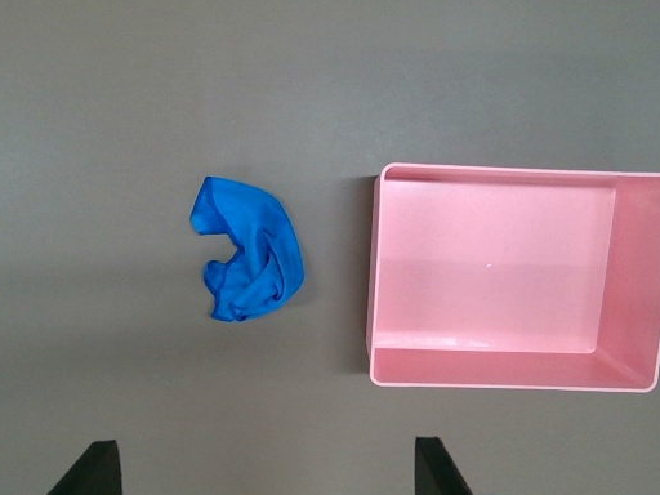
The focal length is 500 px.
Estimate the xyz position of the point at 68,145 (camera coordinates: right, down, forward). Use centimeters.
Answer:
(-31.8, -12.5, 59.2)

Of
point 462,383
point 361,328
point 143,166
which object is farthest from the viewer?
point 361,328

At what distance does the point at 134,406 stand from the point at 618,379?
0.601 metres

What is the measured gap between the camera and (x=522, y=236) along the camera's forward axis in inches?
25.13

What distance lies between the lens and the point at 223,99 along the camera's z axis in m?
0.597

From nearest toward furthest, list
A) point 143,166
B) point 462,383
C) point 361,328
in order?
point 462,383 → point 143,166 → point 361,328

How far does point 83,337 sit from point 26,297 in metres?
0.087

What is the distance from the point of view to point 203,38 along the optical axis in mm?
586

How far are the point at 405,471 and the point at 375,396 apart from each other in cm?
11.7

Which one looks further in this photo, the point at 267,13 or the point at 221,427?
the point at 221,427

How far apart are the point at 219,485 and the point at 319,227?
37.7cm

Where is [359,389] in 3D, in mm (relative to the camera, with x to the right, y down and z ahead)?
(38, 188, 654)

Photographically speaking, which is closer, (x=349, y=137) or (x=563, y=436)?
(x=349, y=137)

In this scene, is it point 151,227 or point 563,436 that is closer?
point 151,227

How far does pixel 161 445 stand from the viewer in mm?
648

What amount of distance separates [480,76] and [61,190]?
0.527 metres

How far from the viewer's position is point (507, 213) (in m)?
0.633

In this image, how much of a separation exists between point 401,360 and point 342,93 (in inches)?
13.04

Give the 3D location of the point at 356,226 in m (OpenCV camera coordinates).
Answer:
(0.032, -0.026, 0.626)

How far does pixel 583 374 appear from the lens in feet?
1.992

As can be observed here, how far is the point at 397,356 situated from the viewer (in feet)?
2.046

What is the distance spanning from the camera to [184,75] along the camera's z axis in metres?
0.590

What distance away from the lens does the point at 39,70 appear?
578mm
